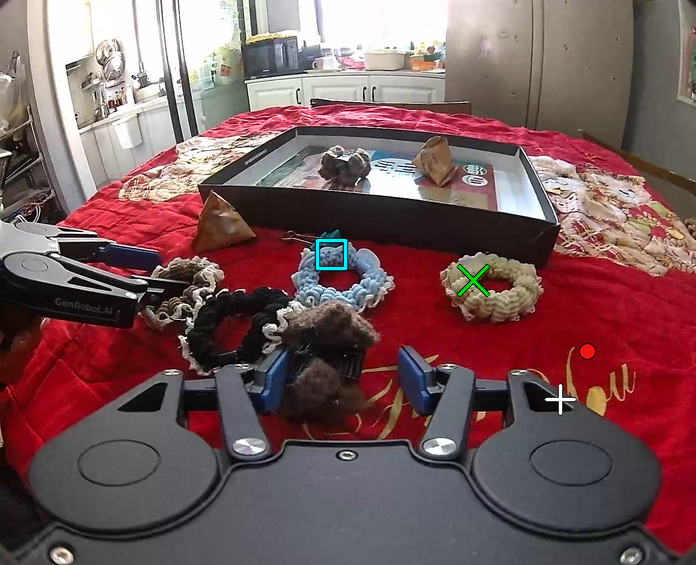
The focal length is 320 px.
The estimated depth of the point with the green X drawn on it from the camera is 18.9cm.
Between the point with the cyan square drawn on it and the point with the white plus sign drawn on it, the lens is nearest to the point with the white plus sign drawn on it.
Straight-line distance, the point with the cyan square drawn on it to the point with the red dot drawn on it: 18.5cm.
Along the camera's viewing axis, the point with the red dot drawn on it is 15.7cm out.
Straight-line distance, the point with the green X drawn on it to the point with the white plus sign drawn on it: 12.8cm.
